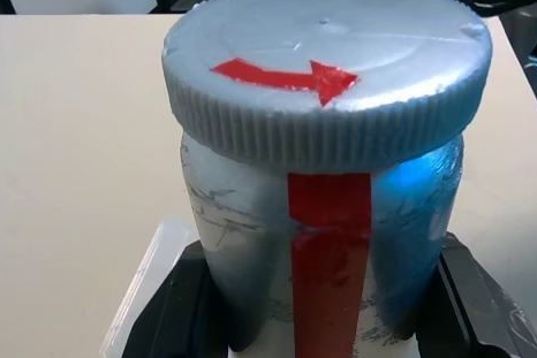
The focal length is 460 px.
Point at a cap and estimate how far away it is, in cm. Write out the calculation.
Location: (338, 74)
Endpoints: (165, 74), (486, 74)
Size in pixels = 486 - 165 = 321 px
Physical size ≈ 4.9 cm
Depth = focal length × physical size / size in pixels = 460 × 4.9 / 321 = 7.0 cm
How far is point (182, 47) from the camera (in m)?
0.073
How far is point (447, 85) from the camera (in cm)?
6.4
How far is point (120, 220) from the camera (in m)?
0.313
